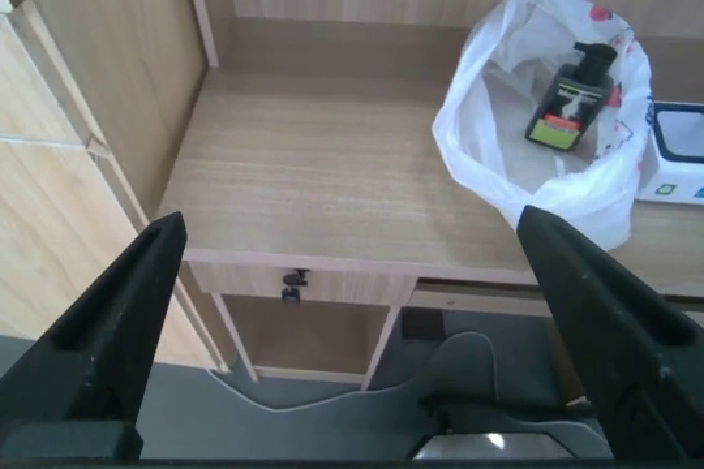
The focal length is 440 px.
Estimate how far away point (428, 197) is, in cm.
52.5
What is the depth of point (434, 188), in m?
0.533
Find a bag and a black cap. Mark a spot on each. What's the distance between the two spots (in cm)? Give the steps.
Bag: pixel (578, 183), depth ≈ 41.4 cm
Black cap: pixel (601, 54), depth ≈ 47.1 cm
Gap in the image plane ≈ 16.2 cm
Depth gap = 47.1 − 41.4 = 5.7 cm
Straight-line distance = √(gap in the image plane² + depth gap²) = √(16.2² + 5.7²) = 17.2 cm
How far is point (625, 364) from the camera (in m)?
0.083
